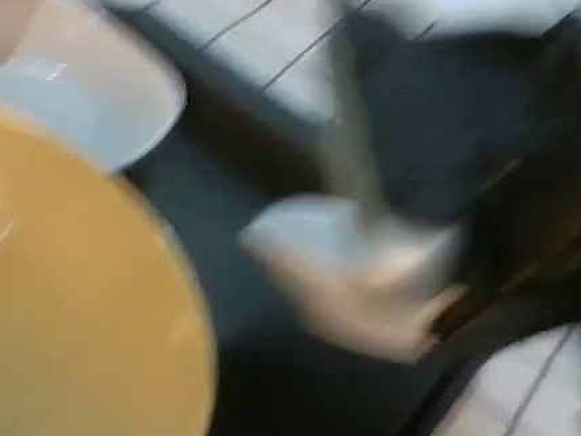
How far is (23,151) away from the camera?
0.45 metres

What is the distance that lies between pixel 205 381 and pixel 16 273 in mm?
87

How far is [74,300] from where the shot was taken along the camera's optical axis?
436 millimetres

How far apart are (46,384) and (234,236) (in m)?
0.18

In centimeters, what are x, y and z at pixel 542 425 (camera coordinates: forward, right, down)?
(58.2, 11.7, 9.8)

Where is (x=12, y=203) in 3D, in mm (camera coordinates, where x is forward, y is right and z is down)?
(447, -103, -6)

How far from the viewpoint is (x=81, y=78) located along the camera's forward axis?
61.7cm

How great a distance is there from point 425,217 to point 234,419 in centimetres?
16.9

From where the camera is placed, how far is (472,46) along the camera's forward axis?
15.35 inches

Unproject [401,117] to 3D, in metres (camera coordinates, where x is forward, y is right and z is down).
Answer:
(0.374, 0.033, -0.030)

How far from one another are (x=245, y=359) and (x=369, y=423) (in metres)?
0.06

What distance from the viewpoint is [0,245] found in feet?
1.46

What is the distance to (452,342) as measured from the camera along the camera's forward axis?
43.7 cm

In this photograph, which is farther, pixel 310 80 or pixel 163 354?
pixel 310 80

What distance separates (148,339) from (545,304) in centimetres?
13.3

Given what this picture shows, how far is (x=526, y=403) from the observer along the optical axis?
1.932ft

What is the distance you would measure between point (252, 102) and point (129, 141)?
0.07 metres

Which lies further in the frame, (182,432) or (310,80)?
(310,80)

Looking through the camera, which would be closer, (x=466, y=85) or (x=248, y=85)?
(x=466, y=85)

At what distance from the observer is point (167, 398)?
406 mm

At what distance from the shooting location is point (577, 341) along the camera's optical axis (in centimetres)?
63.6
